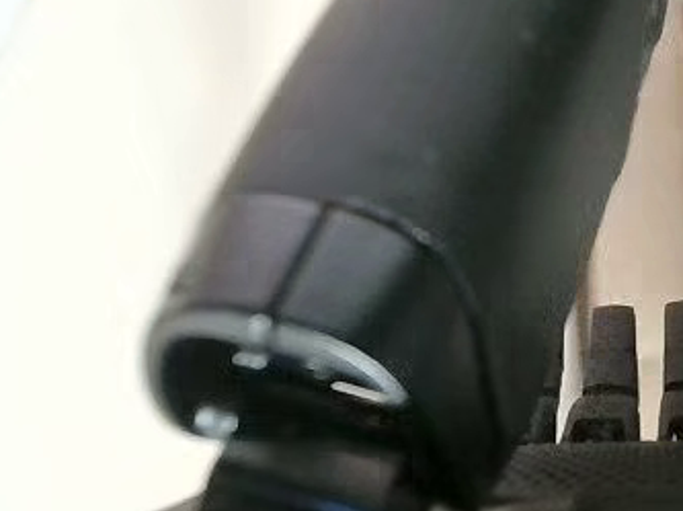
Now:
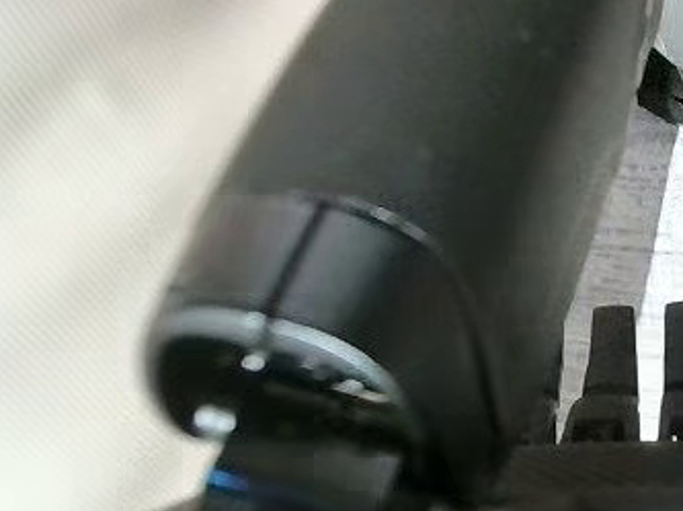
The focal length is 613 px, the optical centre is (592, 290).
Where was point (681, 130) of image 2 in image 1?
out of view
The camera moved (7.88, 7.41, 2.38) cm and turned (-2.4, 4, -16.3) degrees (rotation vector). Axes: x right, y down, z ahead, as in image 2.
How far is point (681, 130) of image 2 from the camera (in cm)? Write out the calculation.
In image 1: out of view, so can't triangulate
Depth: about 59.0 cm
